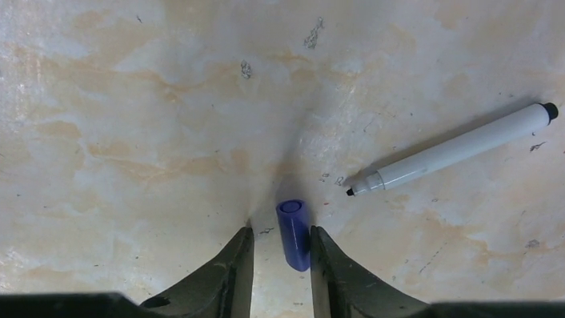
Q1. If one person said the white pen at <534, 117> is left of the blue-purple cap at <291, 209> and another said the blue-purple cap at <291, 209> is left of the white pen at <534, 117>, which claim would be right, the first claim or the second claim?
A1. The second claim

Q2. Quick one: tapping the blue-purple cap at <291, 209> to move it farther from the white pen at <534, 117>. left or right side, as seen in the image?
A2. Right

